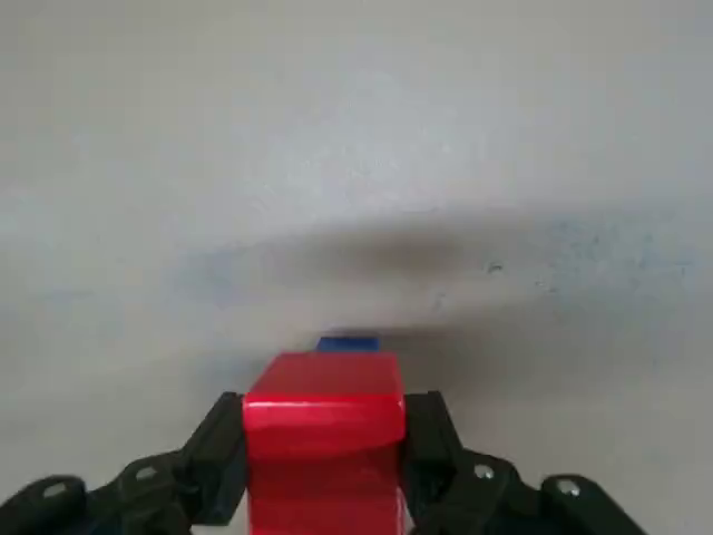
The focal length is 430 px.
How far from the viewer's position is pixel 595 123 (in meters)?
0.211

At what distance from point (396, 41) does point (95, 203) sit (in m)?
0.181

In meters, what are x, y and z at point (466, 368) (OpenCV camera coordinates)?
(0.057, 0.052, 0.231)

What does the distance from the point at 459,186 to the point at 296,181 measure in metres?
0.084

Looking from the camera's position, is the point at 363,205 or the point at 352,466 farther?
the point at 363,205

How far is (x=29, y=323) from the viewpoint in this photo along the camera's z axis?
0.805 ft

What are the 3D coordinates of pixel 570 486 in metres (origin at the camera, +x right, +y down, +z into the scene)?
(0.045, 0.045, 0.090)

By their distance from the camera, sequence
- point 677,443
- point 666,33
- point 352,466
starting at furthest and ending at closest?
point 677,443
point 666,33
point 352,466

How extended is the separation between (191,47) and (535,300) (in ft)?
0.723

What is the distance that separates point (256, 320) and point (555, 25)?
21.2 cm

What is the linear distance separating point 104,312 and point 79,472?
101 mm

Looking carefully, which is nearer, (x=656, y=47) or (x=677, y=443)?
(x=656, y=47)

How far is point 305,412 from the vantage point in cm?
12.2

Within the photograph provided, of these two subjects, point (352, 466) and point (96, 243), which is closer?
point (352, 466)

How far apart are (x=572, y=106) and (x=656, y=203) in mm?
65

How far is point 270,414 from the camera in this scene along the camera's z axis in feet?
0.401

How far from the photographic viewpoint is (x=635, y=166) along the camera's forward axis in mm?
212

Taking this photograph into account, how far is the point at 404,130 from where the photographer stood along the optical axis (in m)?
0.217

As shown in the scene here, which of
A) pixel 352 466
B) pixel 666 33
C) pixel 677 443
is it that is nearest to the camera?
pixel 352 466

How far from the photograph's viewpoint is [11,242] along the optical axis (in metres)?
0.240

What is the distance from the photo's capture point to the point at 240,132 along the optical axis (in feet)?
0.731

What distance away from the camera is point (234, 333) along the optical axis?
0.238 metres

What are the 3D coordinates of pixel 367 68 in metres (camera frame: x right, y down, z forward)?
(0.004, -0.102, 0.215)
